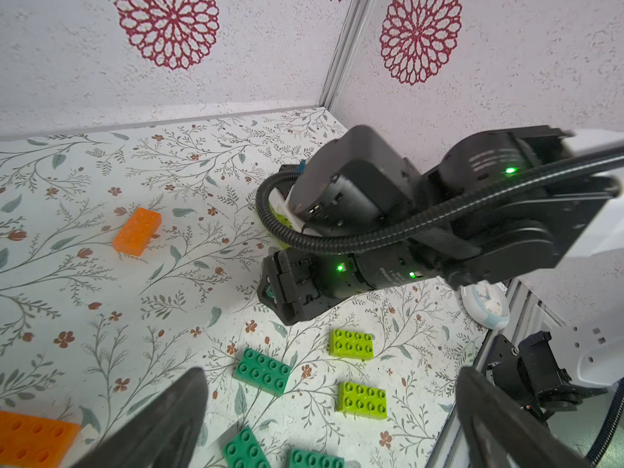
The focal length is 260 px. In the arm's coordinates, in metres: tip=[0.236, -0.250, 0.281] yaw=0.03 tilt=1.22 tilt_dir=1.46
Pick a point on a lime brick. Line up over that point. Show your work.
Lime brick: pixel (362, 399)
Going straight down, the gripper lands at: (248, 443)
Offset right in the picture: about 0.136 m
Offset up in the picture: about 0.048 m
Picture right, in the arm's axes = (cos(yaw), sin(yaw)) = (cos(0.03), sin(0.03)) = (1.000, 0.030)
Picture up, in the arm's axes = (-sin(yaw), cos(yaw)) = (-0.030, 1.000)
Move = offset right * picture right + offset up * picture up = 0.136 * (1.000, 0.030) + 0.048 * (-0.030, 1.000) = (0.135, 0.052) m
New position = tip + move = (0.236, -0.250) + (0.135, 0.052) = (0.371, -0.198) m
Length of the move = sqrt(0.135^2 + 0.052^2) = 0.145 m
Already lined up (within 0.02 m)? 0.145 >= 0.02, so no
